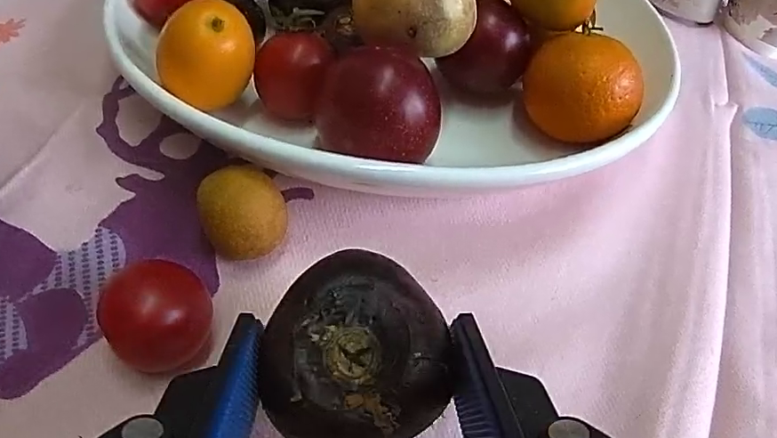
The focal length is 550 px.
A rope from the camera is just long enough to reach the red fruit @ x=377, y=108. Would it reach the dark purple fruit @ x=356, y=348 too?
yes
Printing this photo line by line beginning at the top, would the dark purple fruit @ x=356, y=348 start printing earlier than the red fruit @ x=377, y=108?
no
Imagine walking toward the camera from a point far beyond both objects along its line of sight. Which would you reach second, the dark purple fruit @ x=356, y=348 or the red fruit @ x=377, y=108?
the dark purple fruit
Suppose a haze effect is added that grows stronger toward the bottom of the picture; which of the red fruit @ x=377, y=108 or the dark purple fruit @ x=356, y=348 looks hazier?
the dark purple fruit
